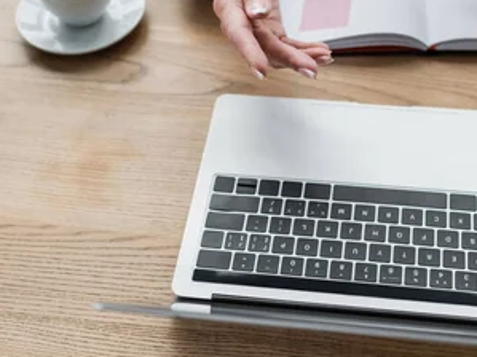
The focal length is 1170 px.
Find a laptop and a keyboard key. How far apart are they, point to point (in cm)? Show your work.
Laptop: pixel (380, 225), depth: about 94.1 cm
Keyboard key: pixel (390, 196), depth: about 95.8 cm
Offset across the image: about 2.3 cm
Depth offset = 95.8 - 94.1 = 1.7 cm
Total distance = sqrt(offset across the image^2 + depth offset^2) = sqrt(2.3^2 + 1.7^2) = 2.9 cm
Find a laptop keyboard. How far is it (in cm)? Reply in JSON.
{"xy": [378, 243], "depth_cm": 93.0}
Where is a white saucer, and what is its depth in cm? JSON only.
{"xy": [86, 35], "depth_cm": 111.4}
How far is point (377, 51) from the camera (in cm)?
108.7
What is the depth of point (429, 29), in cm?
108.7
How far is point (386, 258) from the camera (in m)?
0.921
